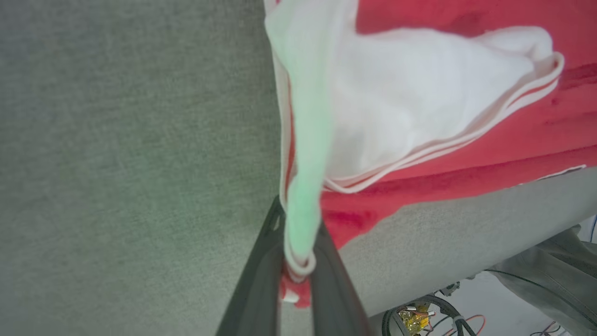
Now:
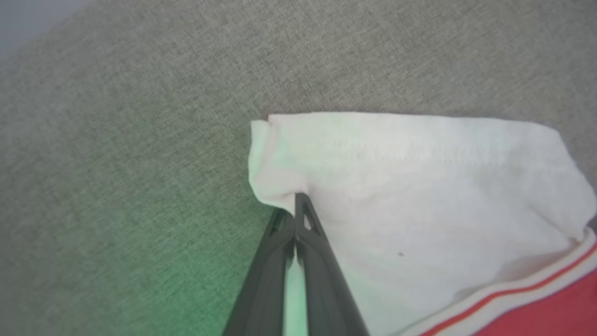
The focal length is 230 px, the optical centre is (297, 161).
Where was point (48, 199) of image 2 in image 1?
out of view
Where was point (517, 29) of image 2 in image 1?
out of view
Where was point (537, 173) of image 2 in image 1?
out of view
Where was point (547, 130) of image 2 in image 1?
out of view
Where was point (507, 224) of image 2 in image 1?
out of view
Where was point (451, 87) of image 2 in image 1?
out of view
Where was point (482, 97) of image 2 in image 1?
out of view
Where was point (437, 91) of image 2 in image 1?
out of view
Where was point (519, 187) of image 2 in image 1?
out of view
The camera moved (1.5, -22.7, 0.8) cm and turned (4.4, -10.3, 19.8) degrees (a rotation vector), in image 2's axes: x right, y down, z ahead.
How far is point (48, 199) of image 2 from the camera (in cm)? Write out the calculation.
In image 1: out of view, so can't triangulate
Depth ≈ 9.2 cm
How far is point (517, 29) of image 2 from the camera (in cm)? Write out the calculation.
In image 1: out of view, so can't triangulate
Depth ≈ 10.7 cm
